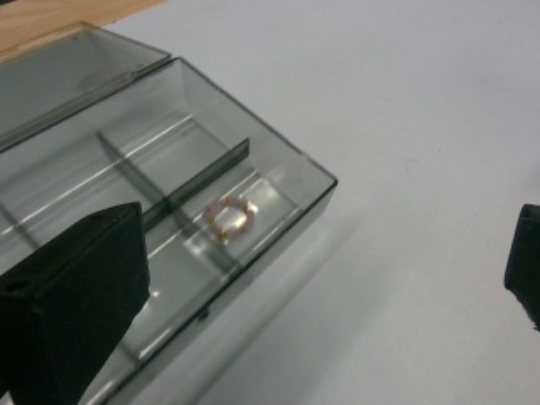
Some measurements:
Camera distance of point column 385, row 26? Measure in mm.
332 mm
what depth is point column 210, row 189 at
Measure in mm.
221 mm
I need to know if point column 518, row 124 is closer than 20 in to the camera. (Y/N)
Y
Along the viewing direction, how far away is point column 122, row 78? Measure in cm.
21 cm
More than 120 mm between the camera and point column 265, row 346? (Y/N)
Y
